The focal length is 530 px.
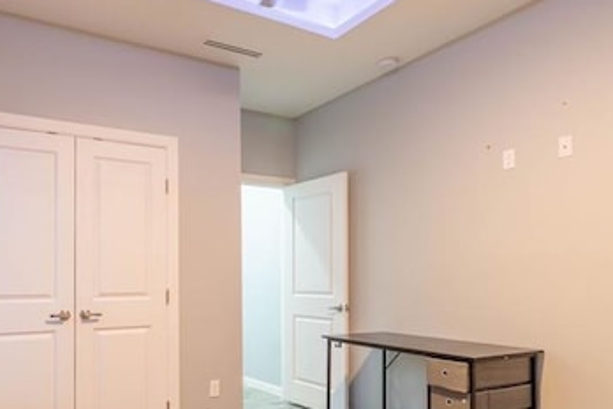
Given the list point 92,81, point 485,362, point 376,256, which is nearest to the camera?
point 485,362

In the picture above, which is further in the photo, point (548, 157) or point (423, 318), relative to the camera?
point (423, 318)

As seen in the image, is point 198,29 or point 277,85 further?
point 277,85

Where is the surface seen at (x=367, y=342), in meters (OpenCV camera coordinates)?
(0.38, 0.91, 3.43)

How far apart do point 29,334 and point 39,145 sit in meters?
1.15

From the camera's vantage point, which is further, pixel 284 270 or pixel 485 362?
pixel 284 270

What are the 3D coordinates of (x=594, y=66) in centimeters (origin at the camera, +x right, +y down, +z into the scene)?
(146, -69, 306)

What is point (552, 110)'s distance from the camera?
10.6 feet

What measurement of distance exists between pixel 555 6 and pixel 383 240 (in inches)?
71.8

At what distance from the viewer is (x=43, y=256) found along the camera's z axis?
3.00 meters

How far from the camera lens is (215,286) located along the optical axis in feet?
12.2

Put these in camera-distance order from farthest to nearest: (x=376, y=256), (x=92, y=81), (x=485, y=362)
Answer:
1. (x=376, y=256)
2. (x=92, y=81)
3. (x=485, y=362)

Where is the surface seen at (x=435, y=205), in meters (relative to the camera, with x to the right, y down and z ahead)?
(0.87, 0.02, 3.82)

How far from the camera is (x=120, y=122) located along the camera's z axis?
135 inches

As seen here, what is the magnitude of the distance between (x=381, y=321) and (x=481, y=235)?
3.57 ft

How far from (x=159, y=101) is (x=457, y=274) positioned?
232 centimetres

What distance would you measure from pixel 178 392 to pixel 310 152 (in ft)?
8.24

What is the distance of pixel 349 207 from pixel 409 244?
70 cm

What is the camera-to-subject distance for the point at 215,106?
12.8 ft

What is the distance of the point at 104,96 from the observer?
3.40m

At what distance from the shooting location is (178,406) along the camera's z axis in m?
3.42

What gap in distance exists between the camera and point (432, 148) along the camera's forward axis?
3.89 meters

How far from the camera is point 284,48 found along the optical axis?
12.3 feet
